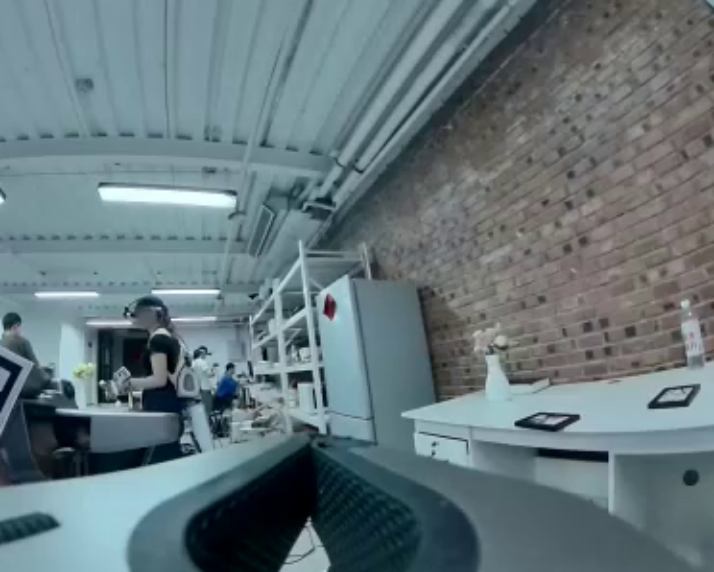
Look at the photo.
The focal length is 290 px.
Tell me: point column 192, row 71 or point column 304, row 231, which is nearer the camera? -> point column 192, row 71
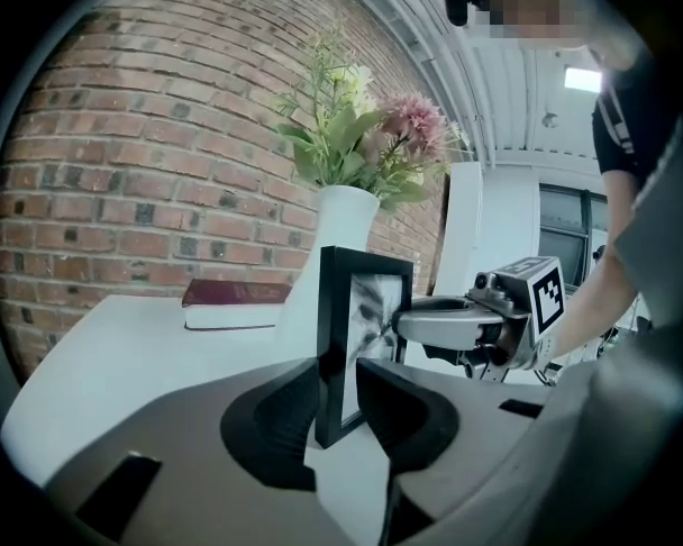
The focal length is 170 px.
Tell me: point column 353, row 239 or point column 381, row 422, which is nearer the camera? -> point column 381, row 422
